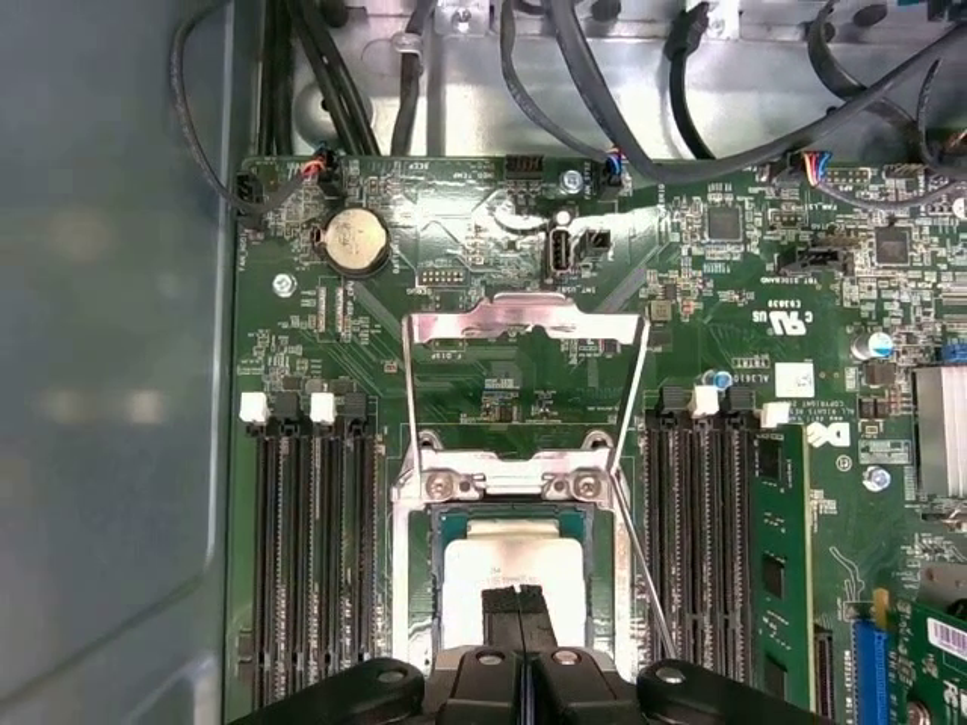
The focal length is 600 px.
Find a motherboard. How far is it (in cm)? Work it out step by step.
Position in the image: (491, 351)
Edge pixels: (231, 437), (957, 441)
Size in the image = √((957 - 231)² + (441 - 437)²) = 726 px
True size ≈ 23.0 cm
Distance from the camera = focal length · true size / size in the image = 600 · 23.0 / 726 = 19.0 cm
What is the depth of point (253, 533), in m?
0.188
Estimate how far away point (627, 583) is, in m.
0.190
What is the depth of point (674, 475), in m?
0.192
